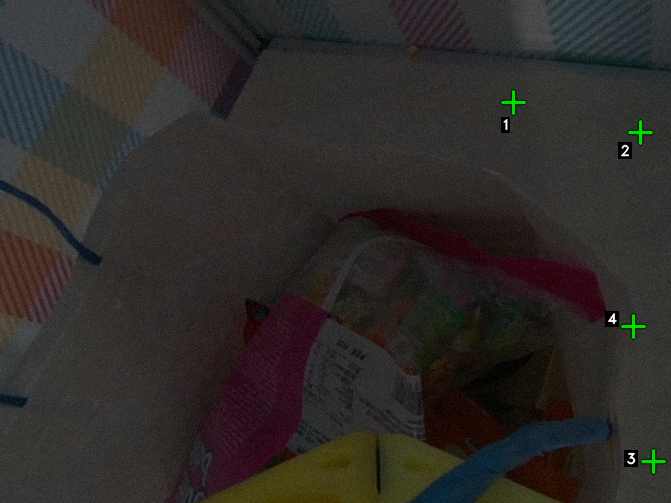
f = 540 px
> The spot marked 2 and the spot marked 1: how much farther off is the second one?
~72 mm.
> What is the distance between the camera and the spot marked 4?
~391 mm.
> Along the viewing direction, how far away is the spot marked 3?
~354 mm.
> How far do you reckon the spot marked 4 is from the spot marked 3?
~96 mm.
